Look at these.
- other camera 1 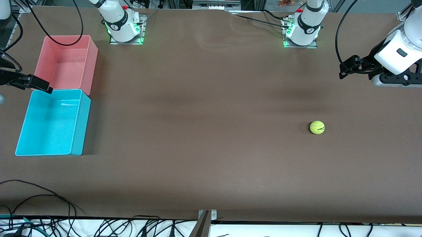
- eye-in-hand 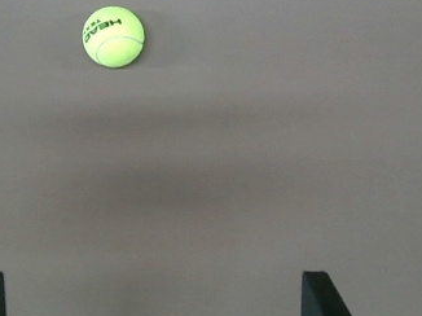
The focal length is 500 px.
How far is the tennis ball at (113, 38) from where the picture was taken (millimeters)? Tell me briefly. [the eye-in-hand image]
523 mm.
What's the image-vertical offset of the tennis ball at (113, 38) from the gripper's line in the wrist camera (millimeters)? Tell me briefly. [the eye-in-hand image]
84 mm up relative to the gripper axis.
